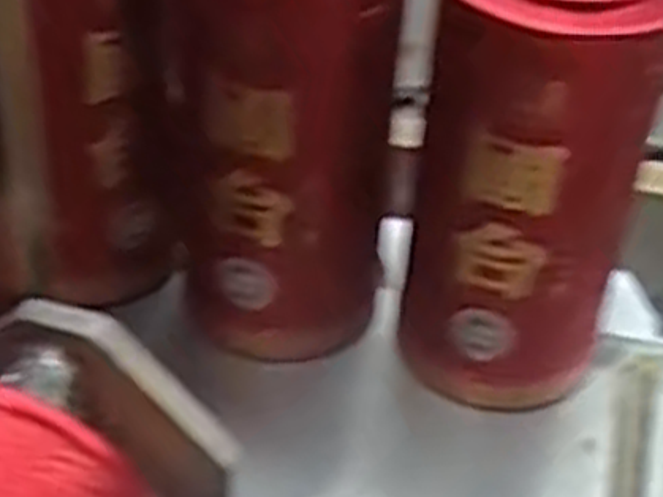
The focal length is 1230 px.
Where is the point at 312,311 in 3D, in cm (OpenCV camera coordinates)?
(-0.8, 2.6, 50.4)

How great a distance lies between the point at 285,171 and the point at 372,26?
0.204 feet

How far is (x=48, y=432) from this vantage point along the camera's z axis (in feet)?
0.91

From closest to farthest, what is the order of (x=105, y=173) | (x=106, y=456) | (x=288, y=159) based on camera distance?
1. (x=106, y=456)
2. (x=288, y=159)
3. (x=105, y=173)

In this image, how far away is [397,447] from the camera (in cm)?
50.9

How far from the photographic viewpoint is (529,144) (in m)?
0.42

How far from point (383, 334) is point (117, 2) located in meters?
0.18

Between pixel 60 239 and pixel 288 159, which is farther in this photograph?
pixel 60 239

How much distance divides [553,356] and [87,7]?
22.5cm

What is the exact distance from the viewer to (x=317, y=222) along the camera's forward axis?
476mm

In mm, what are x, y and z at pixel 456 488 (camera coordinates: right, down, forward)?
(54, 103, 523)

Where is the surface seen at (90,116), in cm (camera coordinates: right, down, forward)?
(-9.4, -5.1, 48.1)

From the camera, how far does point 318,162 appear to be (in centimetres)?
46.2

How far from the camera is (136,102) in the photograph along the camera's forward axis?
19.22 inches

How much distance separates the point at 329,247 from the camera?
49.3 cm

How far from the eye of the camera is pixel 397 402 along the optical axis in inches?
20.41

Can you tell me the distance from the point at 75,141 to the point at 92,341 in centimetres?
17.2

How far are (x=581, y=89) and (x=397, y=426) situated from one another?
17.7cm

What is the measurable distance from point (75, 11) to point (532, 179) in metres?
0.17

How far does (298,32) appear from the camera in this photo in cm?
44.0

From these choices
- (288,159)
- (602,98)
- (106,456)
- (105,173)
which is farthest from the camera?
(105,173)

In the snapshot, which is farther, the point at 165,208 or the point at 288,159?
the point at 165,208

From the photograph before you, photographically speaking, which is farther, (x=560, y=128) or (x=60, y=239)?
(x=60, y=239)
